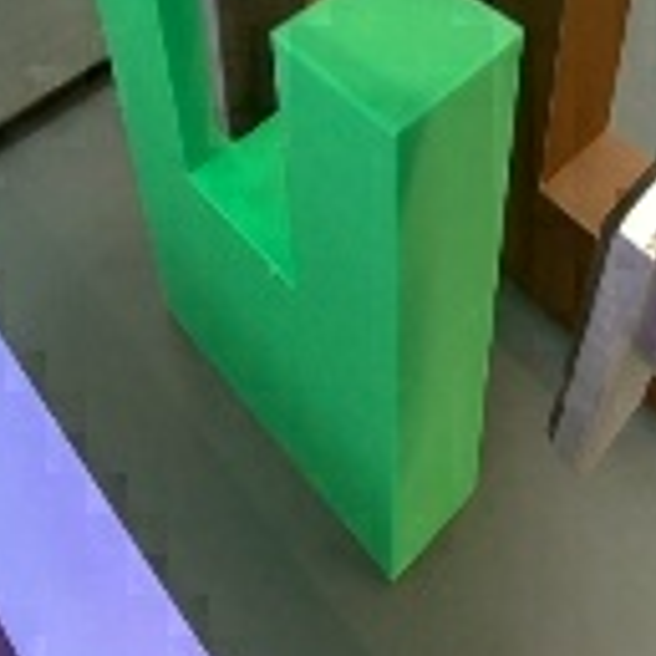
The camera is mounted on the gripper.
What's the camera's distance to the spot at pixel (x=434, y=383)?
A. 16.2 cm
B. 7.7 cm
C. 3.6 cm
A

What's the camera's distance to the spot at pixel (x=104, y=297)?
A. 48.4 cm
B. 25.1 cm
B

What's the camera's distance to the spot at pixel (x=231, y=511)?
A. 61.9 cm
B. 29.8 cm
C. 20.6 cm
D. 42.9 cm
C

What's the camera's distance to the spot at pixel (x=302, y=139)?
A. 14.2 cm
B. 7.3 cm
A

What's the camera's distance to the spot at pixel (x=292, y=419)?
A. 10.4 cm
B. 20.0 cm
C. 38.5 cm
B

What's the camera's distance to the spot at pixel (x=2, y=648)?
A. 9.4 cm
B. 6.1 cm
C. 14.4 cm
C

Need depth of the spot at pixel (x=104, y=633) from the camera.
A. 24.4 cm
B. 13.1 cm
B

